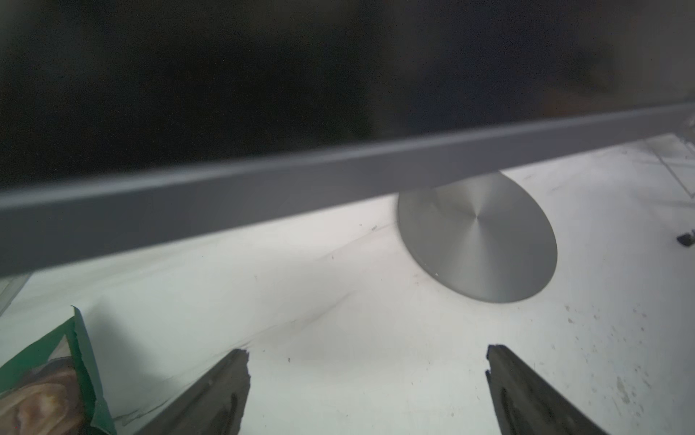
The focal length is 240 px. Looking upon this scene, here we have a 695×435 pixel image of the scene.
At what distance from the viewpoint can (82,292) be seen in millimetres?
218

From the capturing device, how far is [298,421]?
0.18 meters

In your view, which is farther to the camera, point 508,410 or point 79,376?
point 79,376

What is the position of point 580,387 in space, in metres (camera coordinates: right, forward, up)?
(0.204, 0.218, -0.143)

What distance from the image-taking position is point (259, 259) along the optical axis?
25.1 cm

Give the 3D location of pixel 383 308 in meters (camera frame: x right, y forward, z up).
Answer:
(0.029, 0.236, -0.083)

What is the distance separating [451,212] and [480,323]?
12.0 cm

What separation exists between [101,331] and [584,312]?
1.506 feet

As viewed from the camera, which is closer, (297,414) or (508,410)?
(508,410)

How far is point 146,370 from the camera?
0.631ft

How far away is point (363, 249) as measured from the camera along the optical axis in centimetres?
26.7

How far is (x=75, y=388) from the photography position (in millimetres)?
160

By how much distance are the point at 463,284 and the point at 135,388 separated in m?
0.29

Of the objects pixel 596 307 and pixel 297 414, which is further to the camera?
pixel 596 307

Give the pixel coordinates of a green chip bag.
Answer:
(45, 376)

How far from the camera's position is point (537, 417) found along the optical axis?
66mm

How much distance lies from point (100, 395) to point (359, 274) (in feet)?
0.67

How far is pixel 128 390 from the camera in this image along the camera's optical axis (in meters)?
0.18
